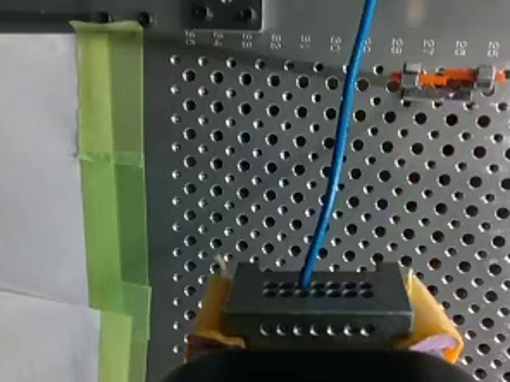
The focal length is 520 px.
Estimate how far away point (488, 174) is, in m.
0.34
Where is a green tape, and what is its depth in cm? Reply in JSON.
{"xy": [109, 42], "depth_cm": 36.4}
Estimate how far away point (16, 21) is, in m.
0.38
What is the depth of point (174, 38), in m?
0.36
